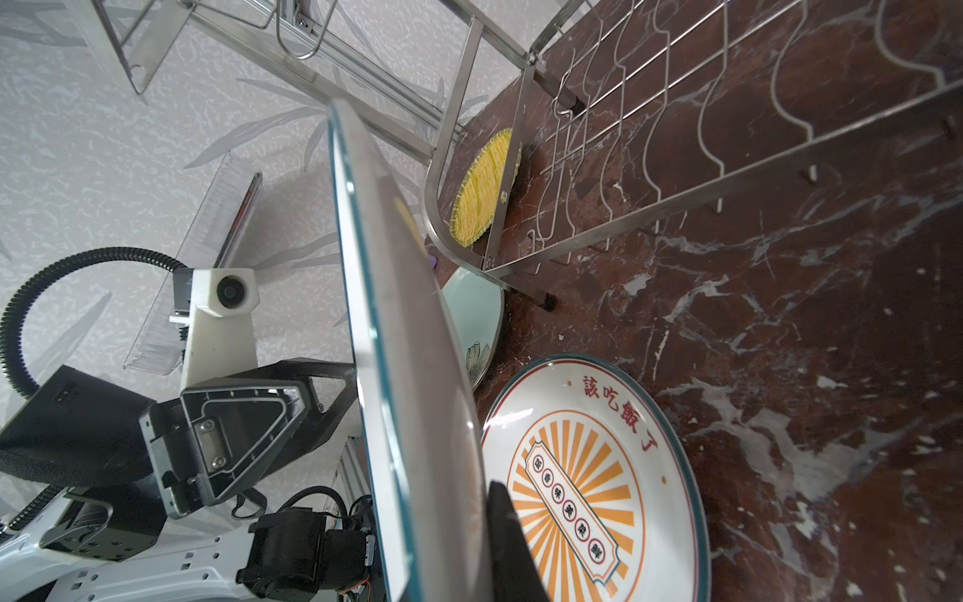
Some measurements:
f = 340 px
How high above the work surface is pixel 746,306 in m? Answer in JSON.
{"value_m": 0.000}
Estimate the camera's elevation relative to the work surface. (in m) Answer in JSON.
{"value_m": 0.218}
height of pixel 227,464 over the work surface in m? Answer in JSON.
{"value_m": 0.215}
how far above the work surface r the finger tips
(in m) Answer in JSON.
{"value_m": 0.159}
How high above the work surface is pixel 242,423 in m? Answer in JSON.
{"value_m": 0.215}
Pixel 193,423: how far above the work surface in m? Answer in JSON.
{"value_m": 0.238}
